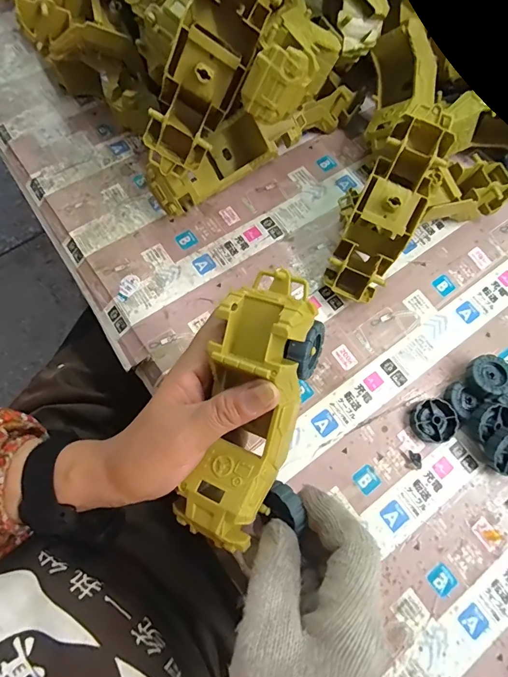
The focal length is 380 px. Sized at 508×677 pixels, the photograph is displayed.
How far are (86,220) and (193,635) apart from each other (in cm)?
41.4

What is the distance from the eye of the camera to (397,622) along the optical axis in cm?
30.5

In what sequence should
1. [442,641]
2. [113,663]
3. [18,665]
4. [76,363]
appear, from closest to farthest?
1. [18,665]
2. [113,663]
3. [442,641]
4. [76,363]

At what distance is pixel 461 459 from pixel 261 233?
29.5 cm

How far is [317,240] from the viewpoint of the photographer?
16.18 inches

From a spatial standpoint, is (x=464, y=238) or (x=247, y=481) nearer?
(x=247, y=481)

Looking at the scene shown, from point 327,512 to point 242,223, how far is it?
0.990ft

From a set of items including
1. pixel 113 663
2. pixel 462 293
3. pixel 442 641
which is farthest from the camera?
pixel 462 293

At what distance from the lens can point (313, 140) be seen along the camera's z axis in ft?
1.51

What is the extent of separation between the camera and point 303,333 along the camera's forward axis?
218mm

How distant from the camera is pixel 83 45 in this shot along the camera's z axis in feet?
1.30

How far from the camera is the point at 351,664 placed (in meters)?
0.19

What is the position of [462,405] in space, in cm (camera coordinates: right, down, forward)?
(19.2, 6.2, 35.1)

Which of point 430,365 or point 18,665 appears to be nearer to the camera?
point 18,665

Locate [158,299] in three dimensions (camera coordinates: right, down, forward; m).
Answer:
(-0.096, -0.039, 0.386)

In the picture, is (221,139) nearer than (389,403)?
No

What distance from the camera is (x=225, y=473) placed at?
0.769ft

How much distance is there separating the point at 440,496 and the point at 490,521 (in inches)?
1.83

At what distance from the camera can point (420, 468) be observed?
34.2 centimetres

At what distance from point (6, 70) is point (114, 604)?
0.63 meters

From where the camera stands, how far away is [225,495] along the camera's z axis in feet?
0.75

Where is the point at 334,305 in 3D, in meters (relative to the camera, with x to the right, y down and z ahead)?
(0.082, -0.034, 0.388)

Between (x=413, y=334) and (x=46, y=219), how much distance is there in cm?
41.4
